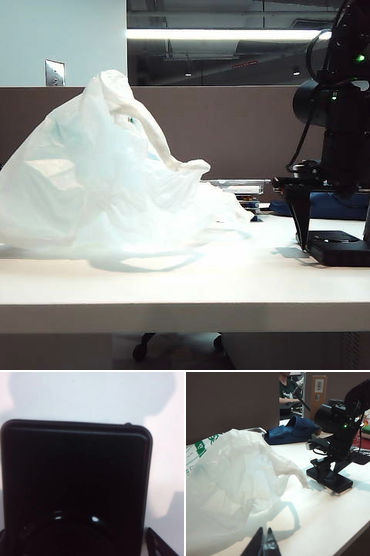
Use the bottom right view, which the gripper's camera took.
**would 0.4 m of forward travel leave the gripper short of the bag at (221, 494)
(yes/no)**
no

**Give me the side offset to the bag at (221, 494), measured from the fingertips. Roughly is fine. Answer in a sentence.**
That's 0.10 m to the left.

